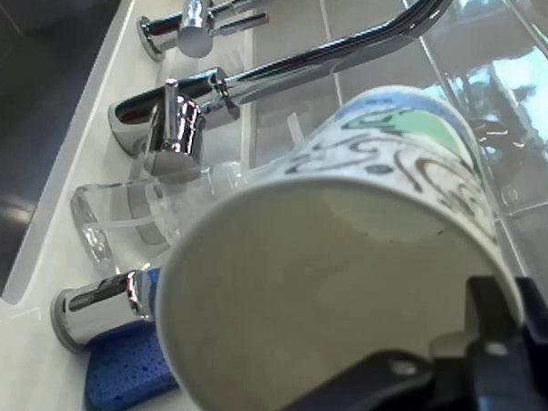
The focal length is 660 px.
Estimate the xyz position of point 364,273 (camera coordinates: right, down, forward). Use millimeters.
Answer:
(29, 22, 214)

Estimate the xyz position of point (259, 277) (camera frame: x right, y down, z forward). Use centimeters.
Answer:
(-0.4, 2.1, 19.4)

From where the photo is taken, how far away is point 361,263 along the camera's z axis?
8.51 inches

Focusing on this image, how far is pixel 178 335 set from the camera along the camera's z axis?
167 mm

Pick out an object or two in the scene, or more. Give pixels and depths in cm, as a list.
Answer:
- faucet [379, 33]: 63.4 cm

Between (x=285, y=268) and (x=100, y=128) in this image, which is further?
(x=100, y=128)

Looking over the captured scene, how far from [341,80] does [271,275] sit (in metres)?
0.530

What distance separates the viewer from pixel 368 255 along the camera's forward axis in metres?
0.218

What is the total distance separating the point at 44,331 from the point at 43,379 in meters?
0.033

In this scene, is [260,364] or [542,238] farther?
[542,238]

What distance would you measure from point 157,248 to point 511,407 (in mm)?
470

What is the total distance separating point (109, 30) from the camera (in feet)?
2.579

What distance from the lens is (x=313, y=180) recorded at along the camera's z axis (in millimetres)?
143

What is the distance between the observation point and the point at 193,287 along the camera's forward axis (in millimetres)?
170

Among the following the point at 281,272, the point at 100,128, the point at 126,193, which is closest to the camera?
the point at 281,272

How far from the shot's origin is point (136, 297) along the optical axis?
460mm

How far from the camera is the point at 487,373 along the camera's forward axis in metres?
0.113

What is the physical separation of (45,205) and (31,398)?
0.166 metres
